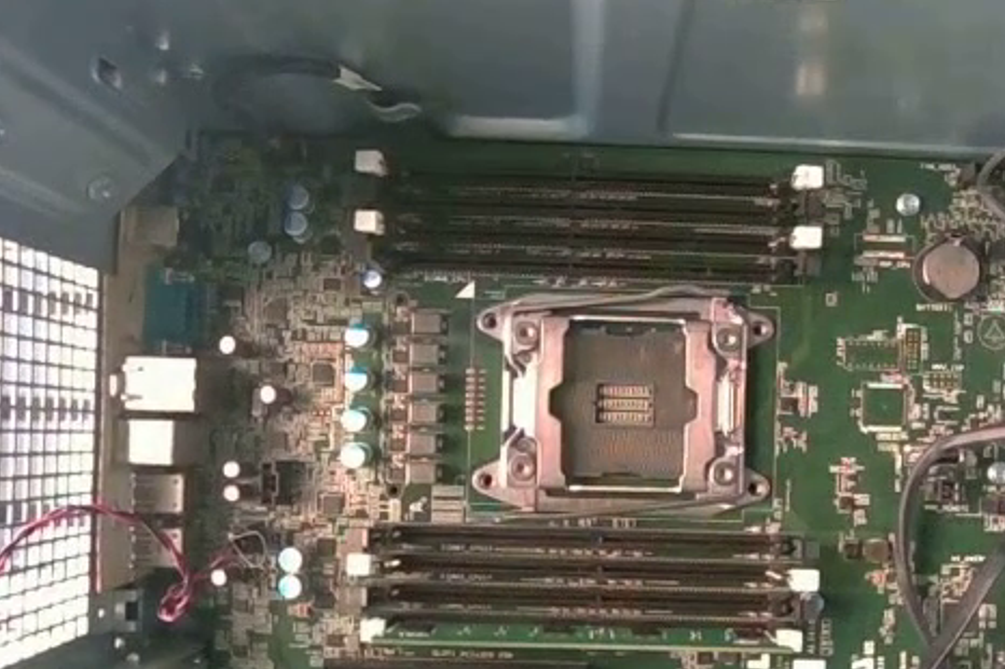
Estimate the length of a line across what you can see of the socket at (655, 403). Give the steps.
Actual size: about 8.4 cm
Edges: (505, 400), (744, 406)
Size in the image = sqrt((744 - 505)^2 + (406 - 400)^2) = 239 px
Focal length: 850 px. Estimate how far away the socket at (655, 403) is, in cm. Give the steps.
Depth = focal length * actual size / size in the image = 850 * 8.4 / 239 = 29.9 cm
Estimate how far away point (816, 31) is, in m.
0.22
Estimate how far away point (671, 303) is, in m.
0.30
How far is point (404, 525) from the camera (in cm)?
29.6
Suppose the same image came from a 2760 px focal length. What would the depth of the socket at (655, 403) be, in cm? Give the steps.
Depth = focal length * actual size / size in the image = 2760 * 8.4 / 239 = 97.0 cm
